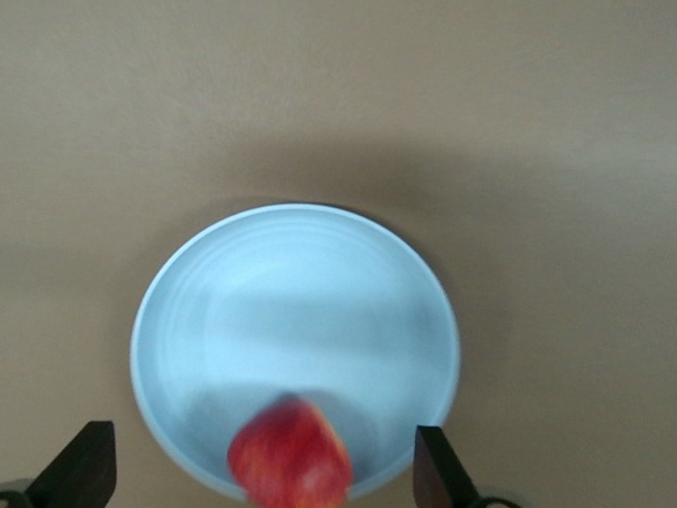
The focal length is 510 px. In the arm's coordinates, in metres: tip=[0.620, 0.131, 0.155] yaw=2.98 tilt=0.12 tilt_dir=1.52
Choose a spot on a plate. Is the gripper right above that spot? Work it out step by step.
Plate: pixel (303, 300)
Where the gripper would land: (277, 311)
Error right in the picture ≈ 0.016 m
Error up in the picture ≈ 0.007 m
Picture right, in the arm's axes = (cos(yaw), sin(yaw)) = (cos(2.98), sin(2.98)) = (-0.987, 0.161)
Picture up, in the arm's axes = (-sin(yaw), cos(yaw)) = (-0.161, -0.987)
Move = error right · picture right + error up · picture up = 0.016 · (-0.987, 0.161) + 0.007 · (-0.161, -0.987) = (-0.017, -0.004) m
New position = tip + move = (0.620, 0.131) + (-0.017, -0.004) = (0.603, 0.127) m
Distance to move = √((-0.017)² + (-0.004)²) = 0.017 m
Lined up (within 0.02 m)? 0.017 < 0.02, so yes
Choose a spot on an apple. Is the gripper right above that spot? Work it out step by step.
Apple: pixel (288, 461)
Where the gripper would land: (277, 311)
Error right in the picture ≈ 0.005 m
Error up in the picture ≈ -0.070 m
Picture right, in the arm's axes = (cos(yaw), sin(yaw)) = (cos(2.98), sin(2.98)) = (-0.987, 0.161)
Picture up, in the arm's axes = (-sin(yaw), cos(yaw)) = (-0.161, -0.987)
Move = error right · picture right + error up · picture up = 0.005 · (-0.987, 0.161) + (-0.070) · (-0.161, -0.987) = (0.006, 0.070) m
New position = tip + move = (0.620, 0.131) + (0.006, 0.070) = (0.626, 0.201) m
Distance to move = √(0.006² + 0.070²) = 0.070 m
Lined up (within 0.02 m)? 0.070 ≥ 0.02, so no
